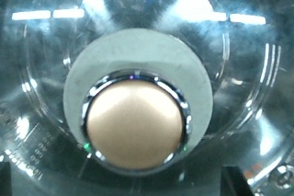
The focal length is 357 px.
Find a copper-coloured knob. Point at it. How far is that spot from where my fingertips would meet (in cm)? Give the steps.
Where the fingertips would meet: at (116, 183), depth ≈ 16.4 cm
Copper-coloured knob: at (136, 122), depth ≈ 13.6 cm
Ahead = object depth − fingertip depth = 13.6 − 16.4 = -2.8 cm
Right of the fingertips ≈ 0.9 cm
Down from the fingertips ≈ -3.4 cm
Straight-line distance = √(ahead² + right² + down²) = √((-2.8)² + 0.9² + (-3.4)²) = 4.5 cm
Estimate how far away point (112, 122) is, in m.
0.137
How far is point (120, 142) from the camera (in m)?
0.138
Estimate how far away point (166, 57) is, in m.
0.156
